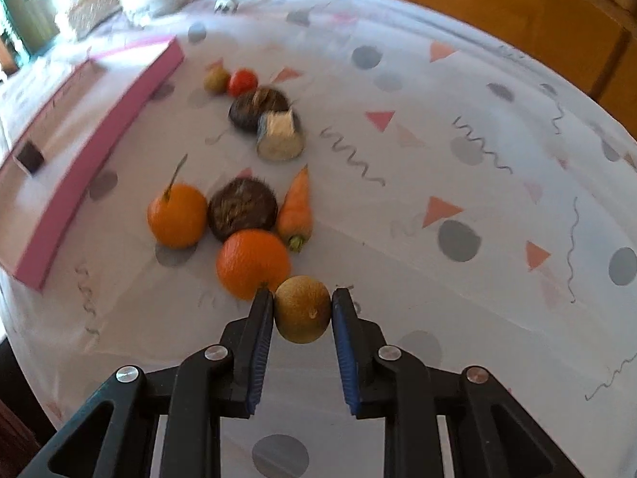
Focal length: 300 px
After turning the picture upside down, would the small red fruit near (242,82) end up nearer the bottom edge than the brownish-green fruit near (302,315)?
yes
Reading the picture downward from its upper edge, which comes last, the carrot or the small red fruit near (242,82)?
the carrot
